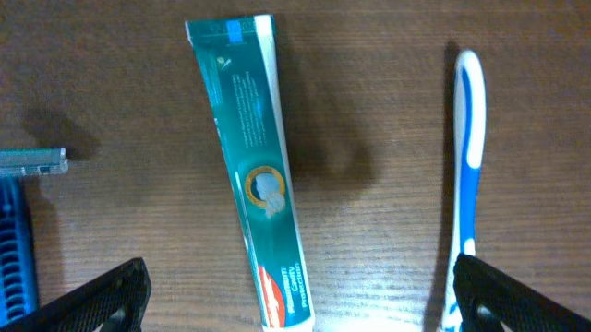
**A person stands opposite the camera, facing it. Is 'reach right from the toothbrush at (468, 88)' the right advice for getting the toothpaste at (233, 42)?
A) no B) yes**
B

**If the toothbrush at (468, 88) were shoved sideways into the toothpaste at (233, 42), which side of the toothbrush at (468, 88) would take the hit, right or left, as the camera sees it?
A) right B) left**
B

